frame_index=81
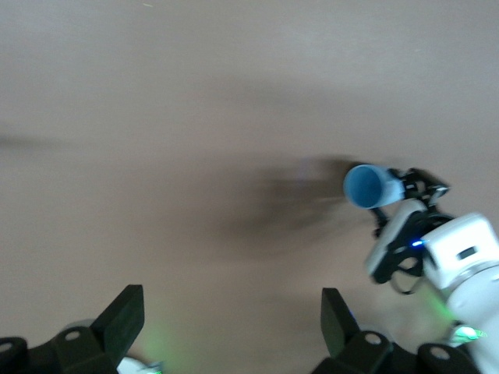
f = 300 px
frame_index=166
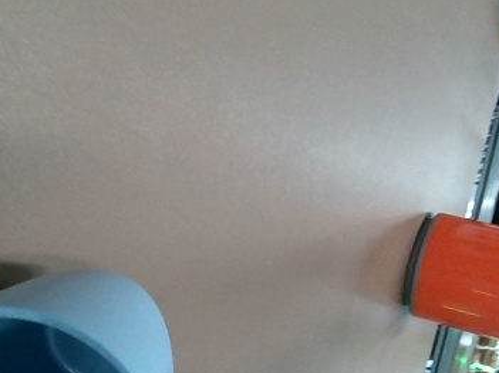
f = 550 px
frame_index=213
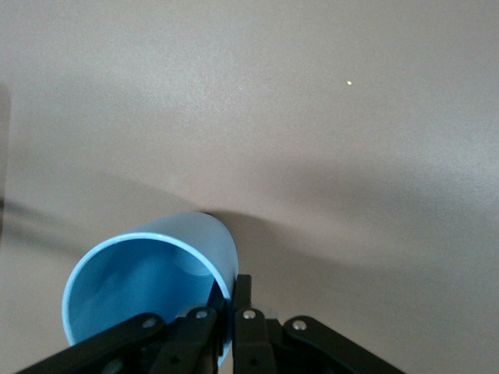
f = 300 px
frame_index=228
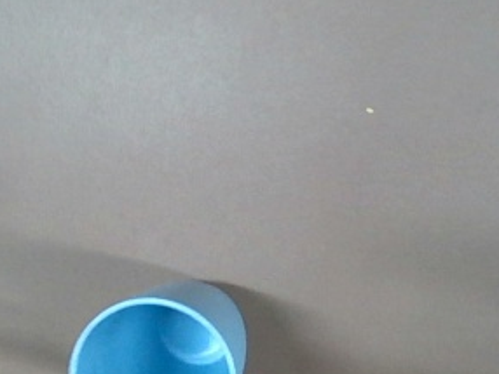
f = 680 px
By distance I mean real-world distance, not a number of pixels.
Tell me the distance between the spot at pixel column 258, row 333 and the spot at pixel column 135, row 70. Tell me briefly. approx 6.7 inches
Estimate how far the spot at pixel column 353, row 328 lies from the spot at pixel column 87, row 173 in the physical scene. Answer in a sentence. The distance is about 7.1 inches.
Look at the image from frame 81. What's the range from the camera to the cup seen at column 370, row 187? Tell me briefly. Roughly 19.6 inches from the viewpoint.
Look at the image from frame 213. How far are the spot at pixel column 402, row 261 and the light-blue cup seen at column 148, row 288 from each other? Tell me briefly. Straight line: 7.1 inches.
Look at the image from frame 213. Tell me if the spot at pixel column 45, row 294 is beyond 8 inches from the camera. yes
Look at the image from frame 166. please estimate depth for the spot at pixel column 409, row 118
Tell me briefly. Close to 28.3 inches.
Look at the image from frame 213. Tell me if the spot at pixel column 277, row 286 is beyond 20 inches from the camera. no
